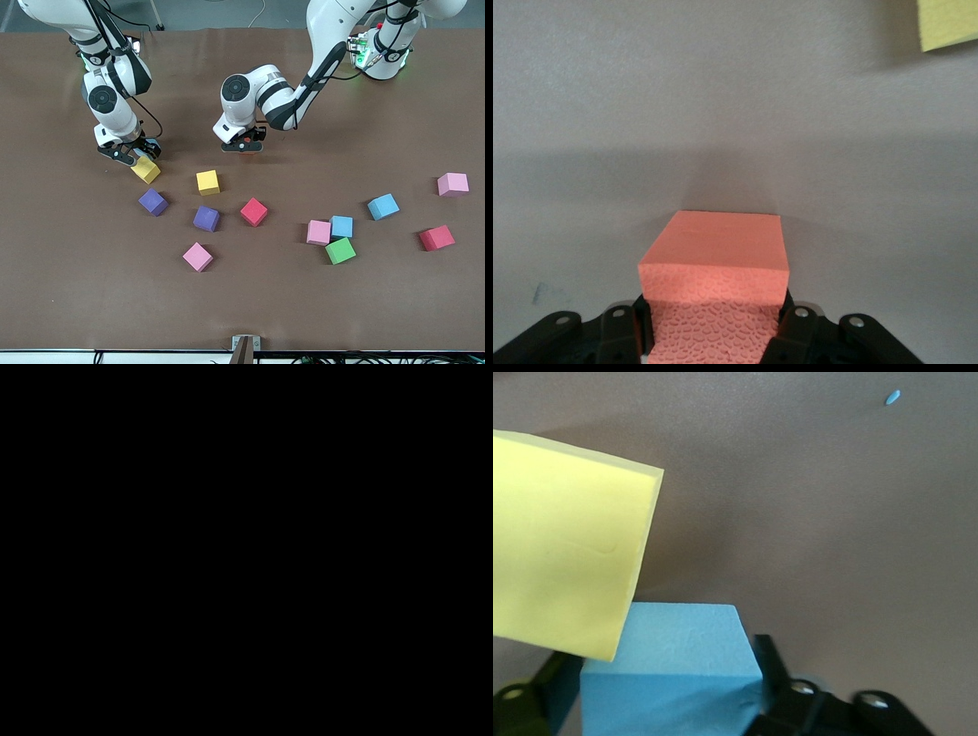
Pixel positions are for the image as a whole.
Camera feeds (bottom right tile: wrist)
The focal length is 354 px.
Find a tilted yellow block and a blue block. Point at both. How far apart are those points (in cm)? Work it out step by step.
Tilted yellow block: at (535, 545), depth ≈ 10.2 cm
Blue block: at (671, 672), depth ≈ 11.8 cm
Difference across the image ≈ 5.8 cm
Depth difference = 11.8 − 10.2 = 1.6 cm
Distance = √(difference across the image² + depth difference²) = √(5.8² + 1.6²) = 6.0 cm
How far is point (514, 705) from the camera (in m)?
0.10
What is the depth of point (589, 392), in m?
0.15
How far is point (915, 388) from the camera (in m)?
0.16
